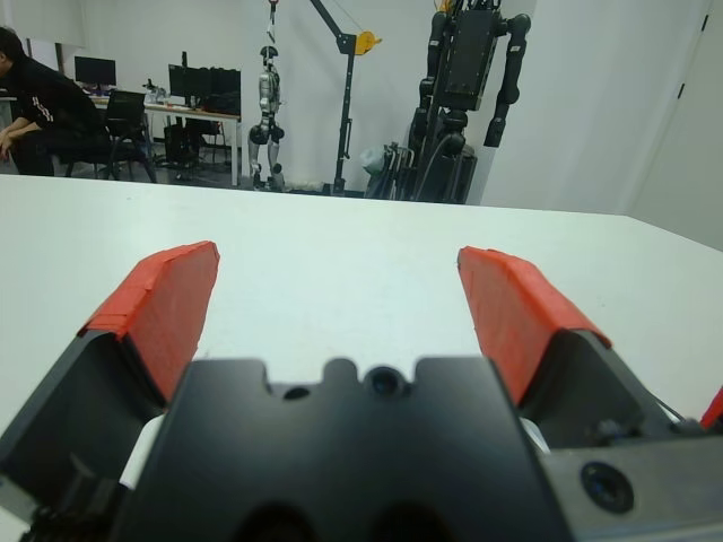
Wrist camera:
Checking the surface at (654, 272) against the person at (38, 106), the farther from the camera turns out to be the person at (38, 106).
The distance from the camera to the surface at (134, 131) is 244.2 centimetres.
The distance from the camera to the surface at (650, 213) is 206.5 centimetres.
Checking the surface at (313, 297) against the surface at (638, 82), the one with less depth is the surface at (313, 297).
